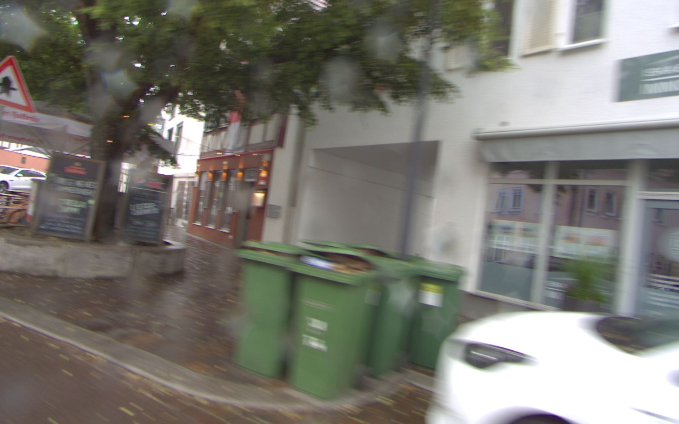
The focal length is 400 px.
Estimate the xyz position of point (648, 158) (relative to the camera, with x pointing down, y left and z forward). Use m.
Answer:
(-0.68, -4.07, 5.40)

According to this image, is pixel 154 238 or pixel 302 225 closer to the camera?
pixel 154 238

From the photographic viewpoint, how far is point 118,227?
334 inches

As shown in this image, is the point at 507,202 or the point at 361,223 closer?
the point at 507,202

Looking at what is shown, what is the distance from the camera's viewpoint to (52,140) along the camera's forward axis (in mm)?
10794

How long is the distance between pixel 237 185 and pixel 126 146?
5.26 meters

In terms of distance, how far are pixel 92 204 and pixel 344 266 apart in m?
5.14

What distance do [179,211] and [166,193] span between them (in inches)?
500

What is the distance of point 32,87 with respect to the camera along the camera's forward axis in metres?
7.63

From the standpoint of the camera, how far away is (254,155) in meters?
12.0

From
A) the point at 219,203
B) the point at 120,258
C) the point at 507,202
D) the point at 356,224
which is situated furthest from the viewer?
the point at 219,203

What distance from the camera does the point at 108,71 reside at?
687cm

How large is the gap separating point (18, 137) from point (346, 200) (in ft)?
28.8

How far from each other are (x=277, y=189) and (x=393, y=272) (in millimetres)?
7852

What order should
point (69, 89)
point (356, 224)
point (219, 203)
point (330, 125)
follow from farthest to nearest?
point (219, 203) → point (356, 224) → point (330, 125) → point (69, 89)

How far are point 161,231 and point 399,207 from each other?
7.67m

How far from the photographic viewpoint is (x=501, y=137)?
680 centimetres

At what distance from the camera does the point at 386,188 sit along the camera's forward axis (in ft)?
41.5

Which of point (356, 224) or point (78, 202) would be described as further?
point (356, 224)

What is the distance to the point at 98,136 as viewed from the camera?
7204 millimetres

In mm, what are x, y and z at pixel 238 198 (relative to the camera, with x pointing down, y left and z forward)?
(-401, 3115, 12434)

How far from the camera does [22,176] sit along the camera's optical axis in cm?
2304

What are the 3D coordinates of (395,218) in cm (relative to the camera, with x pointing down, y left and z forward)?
(20, -180, 1296)
